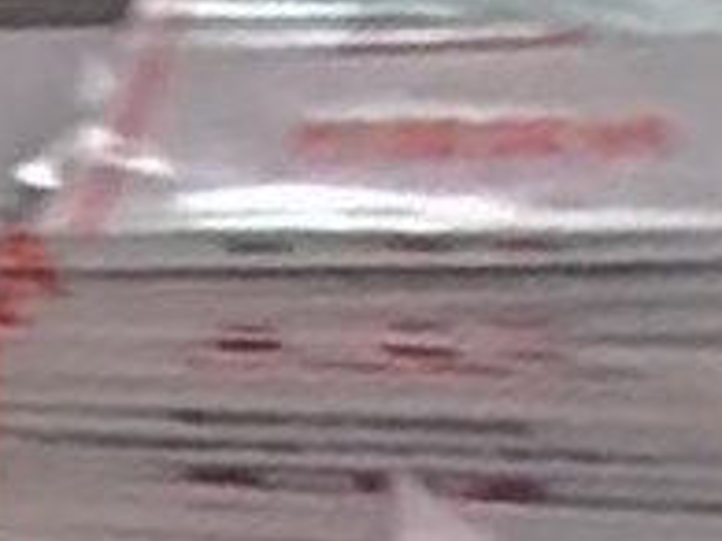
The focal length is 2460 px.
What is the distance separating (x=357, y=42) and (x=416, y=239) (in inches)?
18.18

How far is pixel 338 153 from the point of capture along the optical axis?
4.980 ft

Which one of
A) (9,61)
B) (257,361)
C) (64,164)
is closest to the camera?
(257,361)

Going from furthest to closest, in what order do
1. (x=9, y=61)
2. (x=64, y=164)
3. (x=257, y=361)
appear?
(x=9, y=61), (x=64, y=164), (x=257, y=361)

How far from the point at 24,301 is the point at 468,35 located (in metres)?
0.52

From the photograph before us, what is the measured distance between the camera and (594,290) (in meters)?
1.26

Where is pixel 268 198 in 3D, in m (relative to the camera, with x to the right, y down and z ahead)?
(-0.053, -0.042, 1.419)

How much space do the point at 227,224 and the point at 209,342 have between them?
144 mm

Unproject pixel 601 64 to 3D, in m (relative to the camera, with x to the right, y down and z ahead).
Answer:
(0.157, -0.135, 1.624)

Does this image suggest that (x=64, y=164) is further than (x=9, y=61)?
No

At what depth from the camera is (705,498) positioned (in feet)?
3.96

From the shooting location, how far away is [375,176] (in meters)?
1.51

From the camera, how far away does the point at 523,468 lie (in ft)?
4.01

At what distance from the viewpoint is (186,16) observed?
1757 millimetres

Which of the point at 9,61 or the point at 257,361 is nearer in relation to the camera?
the point at 257,361

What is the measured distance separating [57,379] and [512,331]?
24.7 centimetres

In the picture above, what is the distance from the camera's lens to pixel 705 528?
119.9 cm

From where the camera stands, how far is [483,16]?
1847 millimetres

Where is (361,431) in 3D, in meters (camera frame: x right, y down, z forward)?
(0.000, 0.081, 1.236)

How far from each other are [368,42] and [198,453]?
602 millimetres

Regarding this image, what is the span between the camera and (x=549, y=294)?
4.162 ft

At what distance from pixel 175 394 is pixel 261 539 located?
8.8 cm

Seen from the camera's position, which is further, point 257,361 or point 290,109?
point 290,109
